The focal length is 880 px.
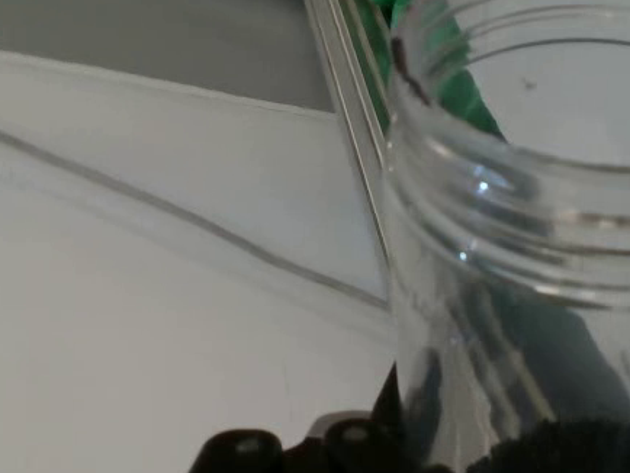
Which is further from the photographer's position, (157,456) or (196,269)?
(196,269)

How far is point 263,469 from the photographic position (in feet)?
0.424

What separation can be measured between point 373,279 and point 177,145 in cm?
20.5

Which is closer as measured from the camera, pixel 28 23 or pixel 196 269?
pixel 196 269

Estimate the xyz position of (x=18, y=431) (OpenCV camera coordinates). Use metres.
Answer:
(-0.170, 0.113, 0.523)

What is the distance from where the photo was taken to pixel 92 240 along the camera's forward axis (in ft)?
2.128

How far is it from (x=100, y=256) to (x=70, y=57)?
24.8 cm

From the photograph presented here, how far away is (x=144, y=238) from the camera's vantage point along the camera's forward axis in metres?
0.664

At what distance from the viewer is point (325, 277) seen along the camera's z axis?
26.91 inches

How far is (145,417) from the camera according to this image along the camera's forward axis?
21.76 inches

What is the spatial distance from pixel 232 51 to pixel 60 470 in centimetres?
50.1

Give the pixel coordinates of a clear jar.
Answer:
[607,251]

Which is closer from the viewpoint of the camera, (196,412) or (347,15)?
(196,412)

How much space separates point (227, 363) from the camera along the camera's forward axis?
23.61 inches

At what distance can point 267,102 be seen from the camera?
844 mm

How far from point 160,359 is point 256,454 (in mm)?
467

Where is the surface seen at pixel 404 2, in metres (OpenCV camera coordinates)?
(0.081, -0.213, 0.796)

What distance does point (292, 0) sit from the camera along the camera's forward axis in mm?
1018
